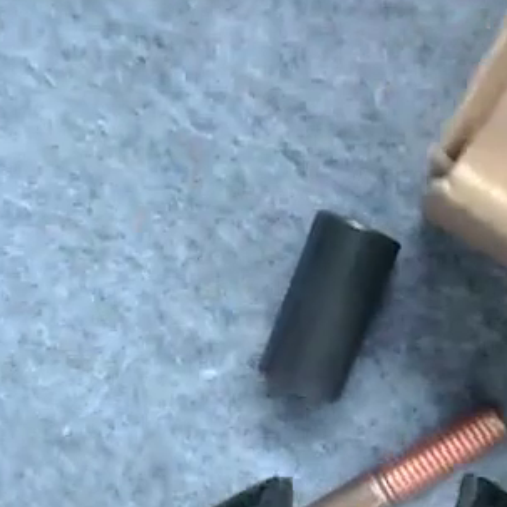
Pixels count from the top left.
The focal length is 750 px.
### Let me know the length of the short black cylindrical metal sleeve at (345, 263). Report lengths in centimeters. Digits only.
3.5

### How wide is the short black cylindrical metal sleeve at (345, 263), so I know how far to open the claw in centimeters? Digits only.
1.7

